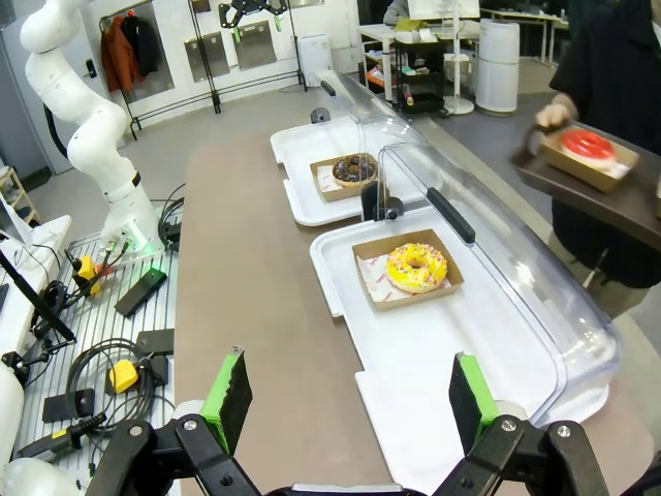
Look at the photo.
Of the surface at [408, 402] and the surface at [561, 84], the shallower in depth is the surface at [408, 402].
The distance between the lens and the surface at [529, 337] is 47.2 cm.
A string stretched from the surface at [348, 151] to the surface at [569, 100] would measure 53.0 cm.
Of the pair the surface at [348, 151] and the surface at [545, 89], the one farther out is the surface at [545, 89].
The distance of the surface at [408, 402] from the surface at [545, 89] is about 440.5 cm.
